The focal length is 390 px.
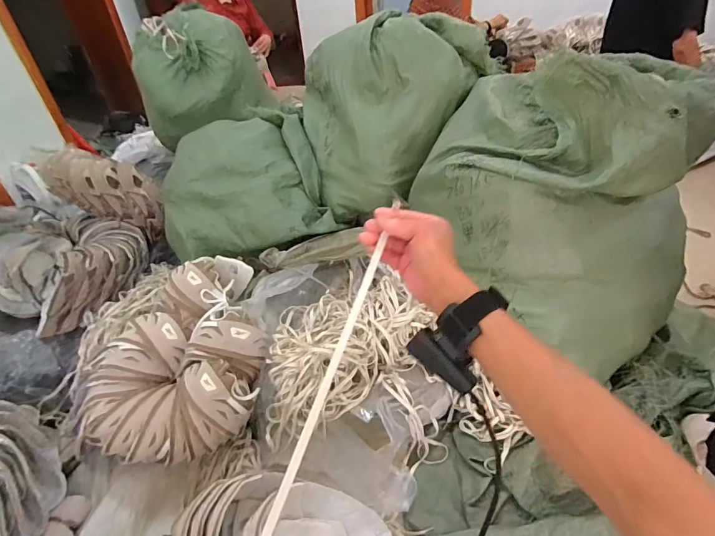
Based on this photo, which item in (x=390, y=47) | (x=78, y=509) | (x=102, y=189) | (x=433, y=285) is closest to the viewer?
(x=433, y=285)

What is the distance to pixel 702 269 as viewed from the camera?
49.39 inches

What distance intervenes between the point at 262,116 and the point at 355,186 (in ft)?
1.218

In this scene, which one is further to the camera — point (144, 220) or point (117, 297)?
point (144, 220)

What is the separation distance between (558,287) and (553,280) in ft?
0.051

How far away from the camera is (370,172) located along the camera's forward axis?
3.480 feet

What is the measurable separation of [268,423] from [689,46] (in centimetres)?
213.1

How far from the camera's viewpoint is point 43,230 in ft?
3.835

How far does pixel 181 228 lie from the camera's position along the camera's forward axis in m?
1.109

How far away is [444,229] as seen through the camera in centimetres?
39.1

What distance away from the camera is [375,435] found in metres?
0.787

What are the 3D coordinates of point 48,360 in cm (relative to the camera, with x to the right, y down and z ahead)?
(-78.8, 23.6, 100.1)

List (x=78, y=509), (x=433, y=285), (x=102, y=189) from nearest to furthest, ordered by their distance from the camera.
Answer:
(x=433, y=285) < (x=78, y=509) < (x=102, y=189)

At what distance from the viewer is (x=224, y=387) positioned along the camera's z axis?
0.730 metres

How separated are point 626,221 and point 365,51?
0.741 meters

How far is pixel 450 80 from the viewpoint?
1006mm

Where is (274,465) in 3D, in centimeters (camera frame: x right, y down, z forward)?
(-16.5, 39.3, 77.9)

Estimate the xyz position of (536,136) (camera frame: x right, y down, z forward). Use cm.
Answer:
(37.4, -27.5, 82.3)

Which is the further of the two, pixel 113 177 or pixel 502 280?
pixel 113 177

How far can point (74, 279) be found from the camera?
992mm

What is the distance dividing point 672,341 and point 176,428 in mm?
1123

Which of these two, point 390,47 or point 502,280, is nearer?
point 502,280

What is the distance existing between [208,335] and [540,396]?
2.162 ft
